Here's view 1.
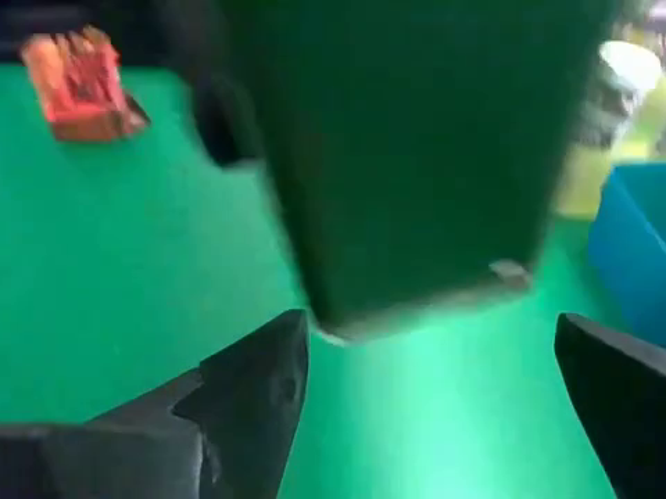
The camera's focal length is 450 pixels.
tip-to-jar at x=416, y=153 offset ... Left: 8 millimeters, up: 47 millimeters and back: 36 millimeters
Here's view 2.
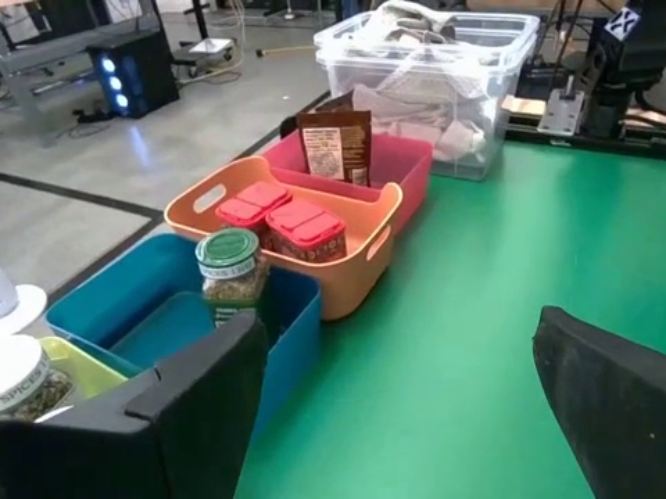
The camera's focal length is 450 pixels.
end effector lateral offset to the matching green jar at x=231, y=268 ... Left: 101 millimeters
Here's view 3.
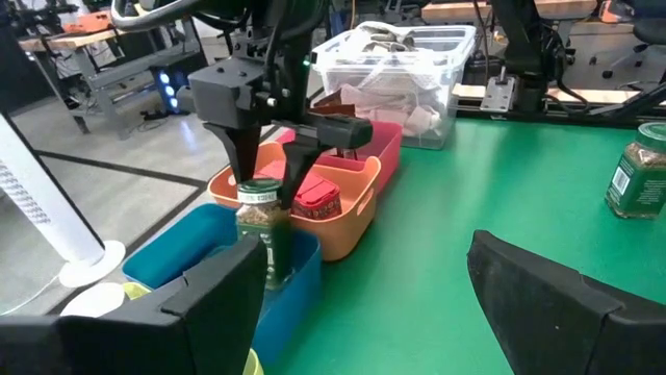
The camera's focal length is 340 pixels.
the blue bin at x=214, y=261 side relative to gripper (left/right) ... Left
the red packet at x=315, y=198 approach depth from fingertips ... 272 millimeters
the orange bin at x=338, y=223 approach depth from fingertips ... 243 millimeters
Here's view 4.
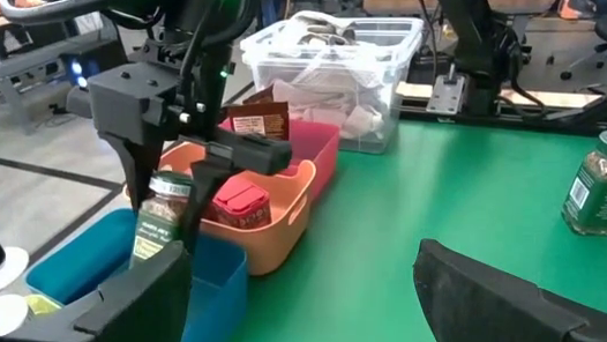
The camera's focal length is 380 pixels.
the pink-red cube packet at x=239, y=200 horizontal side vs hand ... Left
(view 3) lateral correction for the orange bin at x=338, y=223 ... Left: 8 millimeters
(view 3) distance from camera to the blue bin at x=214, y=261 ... 82 millimeters
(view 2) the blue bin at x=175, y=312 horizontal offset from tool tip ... Left: 192 millimeters
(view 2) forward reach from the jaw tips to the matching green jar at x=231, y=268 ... 202 millimeters
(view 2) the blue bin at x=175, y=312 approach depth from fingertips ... 302 millimeters
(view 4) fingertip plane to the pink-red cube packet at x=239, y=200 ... 281 millimeters
